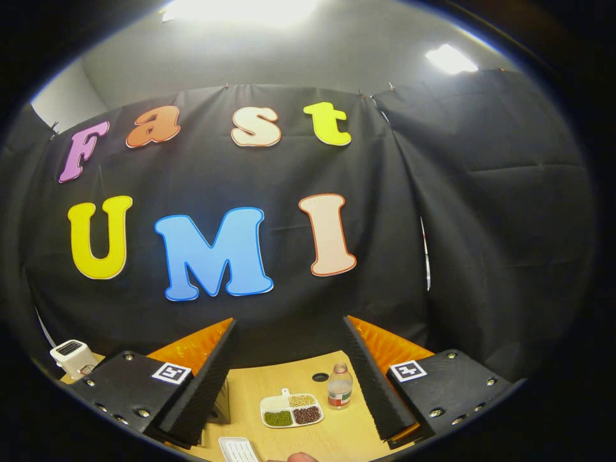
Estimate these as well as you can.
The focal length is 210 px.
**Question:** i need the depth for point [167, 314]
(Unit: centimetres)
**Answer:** Approximately 48.1 cm

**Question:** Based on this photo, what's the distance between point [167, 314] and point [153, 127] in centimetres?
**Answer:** Approximately 75.4 cm

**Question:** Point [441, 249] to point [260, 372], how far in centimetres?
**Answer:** Approximately 80.7 cm

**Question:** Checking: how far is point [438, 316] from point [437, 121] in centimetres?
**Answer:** Approximately 87.6 cm

